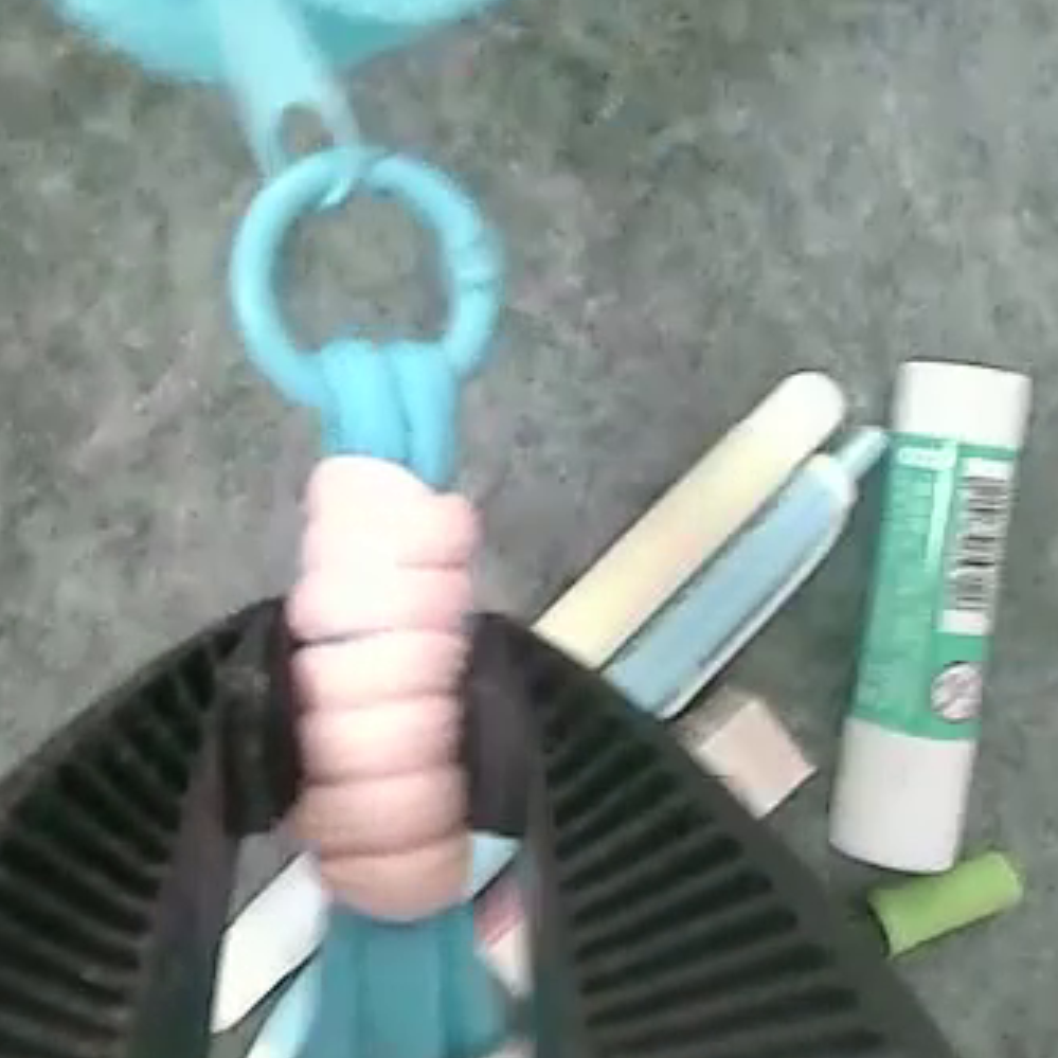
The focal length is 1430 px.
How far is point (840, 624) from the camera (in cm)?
24.2
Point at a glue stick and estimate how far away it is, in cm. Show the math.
Location: (932, 605)
Opposite edges: (889, 867), (967, 365)
Apparent span = sqrt((967 - 889)**2 + (867 - 365)**2) = 508 px
True span ~ 8.3 cm
Depth = focal length * true span / apparent span = 1430 * 8.3 / 508 = 23.4 cm
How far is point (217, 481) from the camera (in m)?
0.227
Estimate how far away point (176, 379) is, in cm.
22.6
